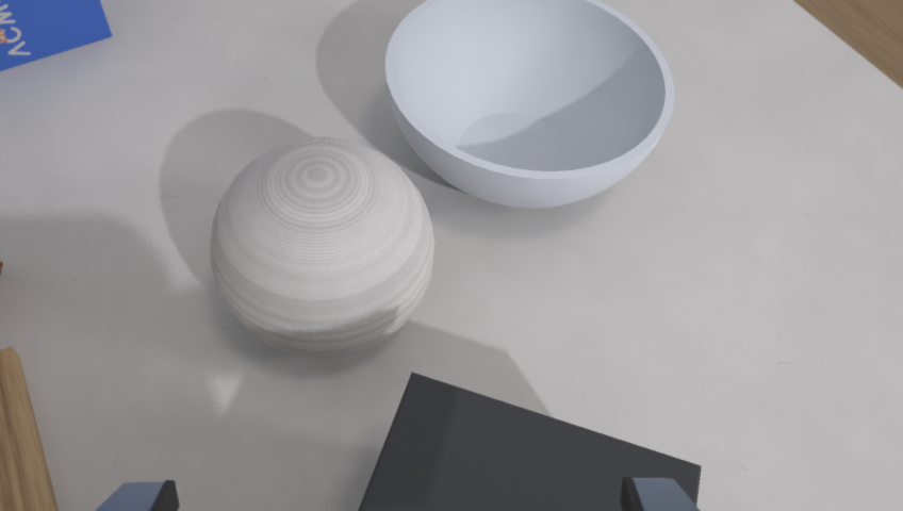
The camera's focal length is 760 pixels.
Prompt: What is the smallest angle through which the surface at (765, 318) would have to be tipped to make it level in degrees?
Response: 0°

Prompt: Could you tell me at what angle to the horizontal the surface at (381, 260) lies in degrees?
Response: 50°

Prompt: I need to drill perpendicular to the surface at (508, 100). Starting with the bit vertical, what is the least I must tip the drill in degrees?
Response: 40°

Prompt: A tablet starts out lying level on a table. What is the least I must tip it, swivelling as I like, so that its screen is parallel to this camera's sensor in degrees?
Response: 36°

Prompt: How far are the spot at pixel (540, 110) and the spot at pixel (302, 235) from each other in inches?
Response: 6 inches

